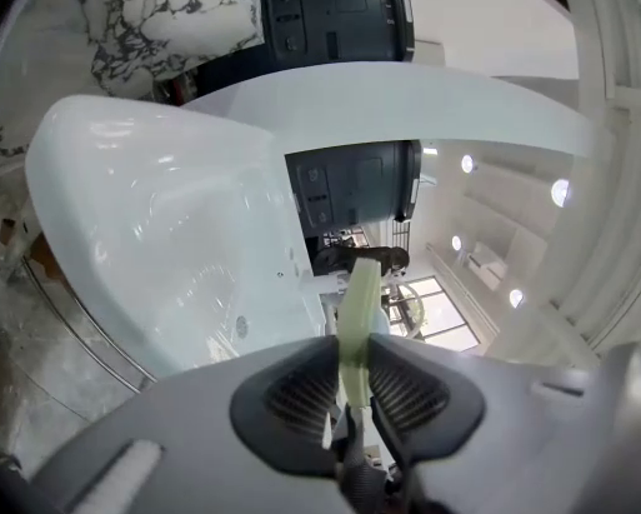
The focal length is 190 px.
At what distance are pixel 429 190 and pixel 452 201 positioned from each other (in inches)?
39.62

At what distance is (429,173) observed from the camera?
480.2cm

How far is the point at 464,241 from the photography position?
5081 millimetres

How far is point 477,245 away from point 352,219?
19.157ft

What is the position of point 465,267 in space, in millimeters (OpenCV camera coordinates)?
(4732, 382, 5129)

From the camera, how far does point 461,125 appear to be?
376 mm

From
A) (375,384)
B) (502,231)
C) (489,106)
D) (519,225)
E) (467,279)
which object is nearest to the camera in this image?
(375,384)

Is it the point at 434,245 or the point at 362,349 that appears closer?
the point at 362,349

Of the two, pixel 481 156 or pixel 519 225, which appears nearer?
pixel 519 225

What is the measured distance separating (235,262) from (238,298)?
0.334 feet

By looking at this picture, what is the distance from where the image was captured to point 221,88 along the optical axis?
35.5 cm

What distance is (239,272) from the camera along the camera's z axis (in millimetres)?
455

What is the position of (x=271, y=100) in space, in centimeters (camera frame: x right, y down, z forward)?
(-13.0, -37.7, 37.5)

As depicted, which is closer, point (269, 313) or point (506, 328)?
point (269, 313)

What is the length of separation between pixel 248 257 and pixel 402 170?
0.740 m

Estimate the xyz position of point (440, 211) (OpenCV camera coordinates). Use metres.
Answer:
(3.953, -1.486, 5.376)

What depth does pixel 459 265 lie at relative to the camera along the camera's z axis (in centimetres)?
538.1

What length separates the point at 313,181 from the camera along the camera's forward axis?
2.564 ft

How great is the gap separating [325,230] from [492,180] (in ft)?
18.778

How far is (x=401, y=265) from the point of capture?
139.9 cm

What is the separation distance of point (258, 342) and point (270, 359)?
54.4 centimetres

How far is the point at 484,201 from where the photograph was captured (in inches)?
161.46

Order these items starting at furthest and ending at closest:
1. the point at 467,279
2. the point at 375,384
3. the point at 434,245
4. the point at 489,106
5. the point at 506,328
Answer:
the point at 434,245
the point at 467,279
the point at 506,328
the point at 489,106
the point at 375,384
